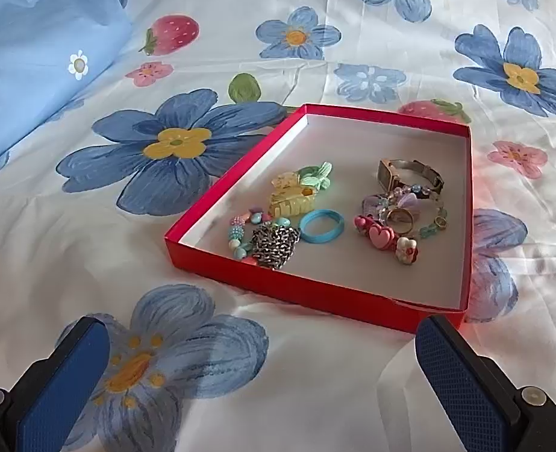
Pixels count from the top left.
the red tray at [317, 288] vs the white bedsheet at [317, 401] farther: the red tray
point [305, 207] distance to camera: 313mm
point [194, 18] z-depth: 617mm
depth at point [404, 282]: 249mm
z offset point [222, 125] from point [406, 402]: 298mm
